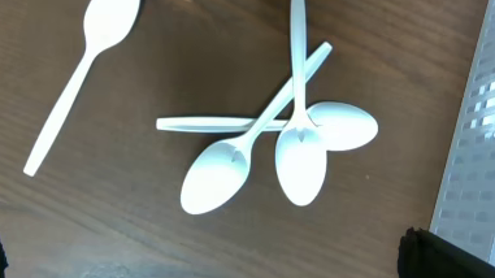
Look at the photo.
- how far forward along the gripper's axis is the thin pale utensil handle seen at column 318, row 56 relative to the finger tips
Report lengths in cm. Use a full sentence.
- Ignoring sideways offset, the thin pale utensil handle seen at column 318, row 56 is ahead of the fingertips along the gripper's axis by 24.2 centimetres.
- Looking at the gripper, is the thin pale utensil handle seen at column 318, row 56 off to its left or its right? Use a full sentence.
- Horizontally, the thin pale utensil handle seen at column 318, row 56 is offset from the gripper to the right.
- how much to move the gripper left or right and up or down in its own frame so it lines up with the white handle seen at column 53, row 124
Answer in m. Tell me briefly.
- Move the gripper 0.107 metres left and 0.081 metres down.
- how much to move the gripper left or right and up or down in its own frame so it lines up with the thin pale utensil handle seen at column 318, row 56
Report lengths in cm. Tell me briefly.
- Shift 9.6 centimetres right and 4.0 centimetres down.
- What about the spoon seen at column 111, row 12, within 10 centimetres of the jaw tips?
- No
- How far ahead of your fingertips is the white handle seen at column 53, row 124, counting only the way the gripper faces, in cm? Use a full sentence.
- In the pointing direction, the distance still to close between the jaws and the white handle seen at column 53, row 124 is 20.6 centimetres.
